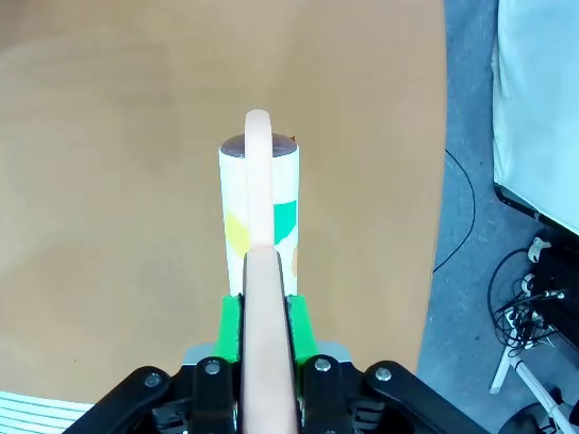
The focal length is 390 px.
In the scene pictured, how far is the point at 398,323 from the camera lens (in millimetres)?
446

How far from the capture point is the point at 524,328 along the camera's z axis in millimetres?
1284

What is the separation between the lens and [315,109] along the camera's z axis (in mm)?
374

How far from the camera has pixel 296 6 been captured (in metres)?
0.35

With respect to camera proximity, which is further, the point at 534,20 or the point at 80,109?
the point at 534,20

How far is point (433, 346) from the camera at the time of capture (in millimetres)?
1259

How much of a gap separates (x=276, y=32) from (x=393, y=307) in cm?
33.1

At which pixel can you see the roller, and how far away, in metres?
(259,210), 0.169 metres

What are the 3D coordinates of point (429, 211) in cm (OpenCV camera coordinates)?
(15.5, -0.7, 41.0)

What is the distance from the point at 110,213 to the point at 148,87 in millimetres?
141

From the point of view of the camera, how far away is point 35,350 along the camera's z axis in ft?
1.41

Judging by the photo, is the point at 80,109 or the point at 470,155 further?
the point at 470,155

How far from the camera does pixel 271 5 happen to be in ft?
1.13

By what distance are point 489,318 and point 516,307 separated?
0.13 m

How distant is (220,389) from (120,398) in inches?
1.15

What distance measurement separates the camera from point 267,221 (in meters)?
0.17

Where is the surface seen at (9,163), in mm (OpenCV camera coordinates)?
(-327, -67, 366)
